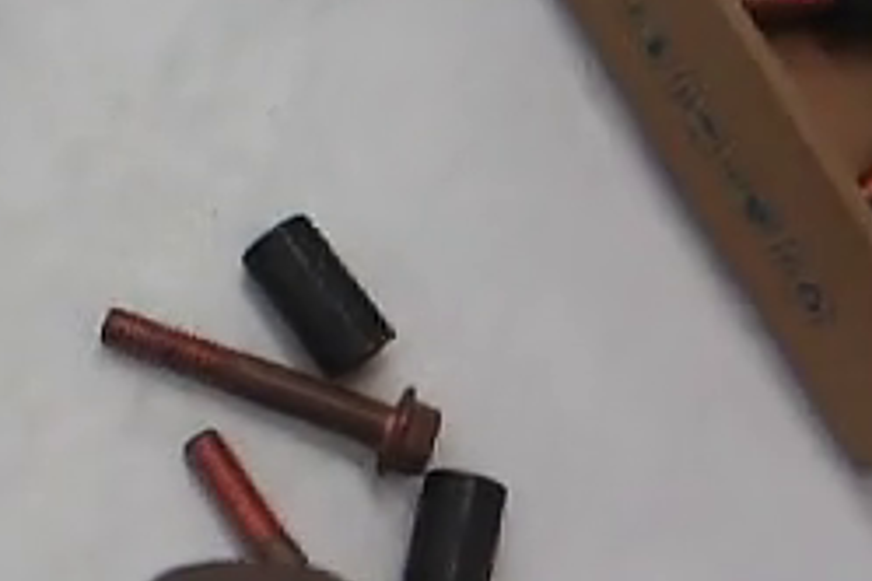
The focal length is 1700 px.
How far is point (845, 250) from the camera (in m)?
0.352
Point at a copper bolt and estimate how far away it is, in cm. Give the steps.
Location: (400, 432)
Edge pixels: (117, 352), (434, 440)
Size in pixels = √((434 - 117)² + (440 - 352)²) = 329 px
Physical size ≈ 7.0 cm
Distance from the camera = focal length × physical size / size in pixels = 1700 × 7.0 / 329 = 36.2 cm
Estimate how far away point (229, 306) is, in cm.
37.1
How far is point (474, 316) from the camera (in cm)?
38.0
